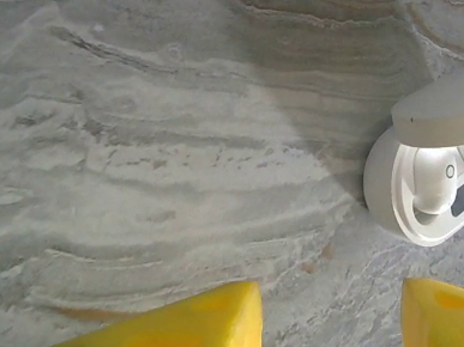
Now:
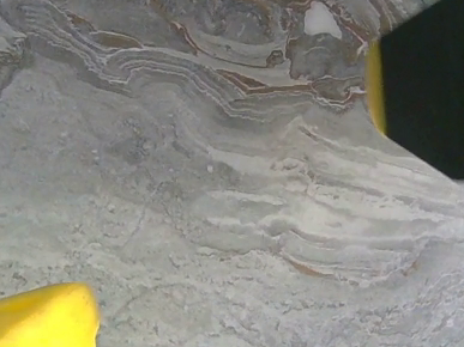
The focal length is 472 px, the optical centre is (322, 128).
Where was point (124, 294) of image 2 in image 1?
out of view
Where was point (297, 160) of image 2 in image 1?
[55, 103]
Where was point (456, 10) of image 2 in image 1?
moved
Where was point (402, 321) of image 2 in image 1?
[306, 344]
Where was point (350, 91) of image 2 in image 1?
out of view
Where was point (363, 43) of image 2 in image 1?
out of view
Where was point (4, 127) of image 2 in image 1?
out of view
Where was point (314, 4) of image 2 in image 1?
out of view
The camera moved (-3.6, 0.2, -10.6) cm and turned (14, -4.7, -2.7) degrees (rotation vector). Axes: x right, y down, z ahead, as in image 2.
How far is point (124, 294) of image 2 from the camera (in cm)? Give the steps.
Same point in image 1: out of view, so can't triangulate
Depth ≈ 15.6 cm
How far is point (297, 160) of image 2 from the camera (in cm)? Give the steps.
Same point in image 1: (55, 103)
Lens distortion: small
With the camera's turn undone = (55, 103) rotated by (-14, 4.7, 2.7) degrees = (100, 207)
Disparity in x = 100 - 297 = -197 px
Pixels from centre = 100 - 322 = -222 px
Depth = (focal length · move right - pixels from centre · move ahead) / disparity = (472 · (-3.6) - (-222) · (-10.6)) / (-197) = (-1699.2 - 2353.2) / (-197) = -4052.4 / (-197) = 20.6 cm
